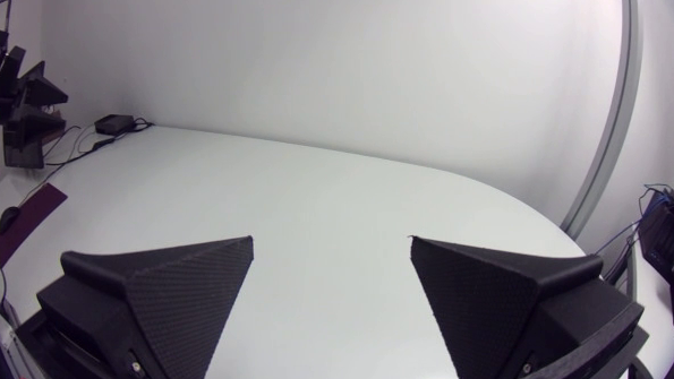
point (x=287, y=252) camera distance (inches):
17
camera distance difference point (x=438, y=156) vs point (x=406, y=355) (inches):
18
depth at point (x=326, y=60) (inches):
25
range to point (x=219, y=263) (inches):
3
depth separation point (x=445, y=280) to point (x=317, y=188) (inches):
20
point (x=219, y=263) → point (x=445, y=280) length (inches):
3
